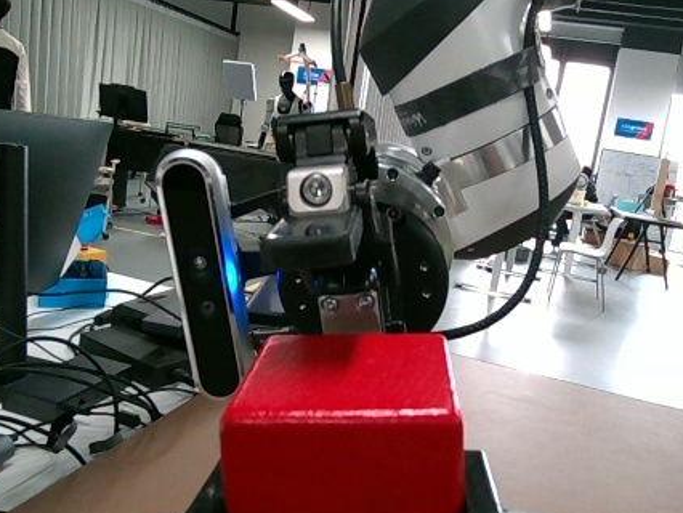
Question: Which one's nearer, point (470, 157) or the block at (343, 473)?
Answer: The block at (343, 473)

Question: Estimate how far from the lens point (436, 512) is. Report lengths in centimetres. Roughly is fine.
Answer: 13cm

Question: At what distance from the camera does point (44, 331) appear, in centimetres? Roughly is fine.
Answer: 110cm

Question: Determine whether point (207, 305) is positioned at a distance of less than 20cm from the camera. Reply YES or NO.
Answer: NO

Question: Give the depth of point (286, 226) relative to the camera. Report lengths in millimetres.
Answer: 162mm

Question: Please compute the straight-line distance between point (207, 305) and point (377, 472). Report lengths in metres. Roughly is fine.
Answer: 0.20m

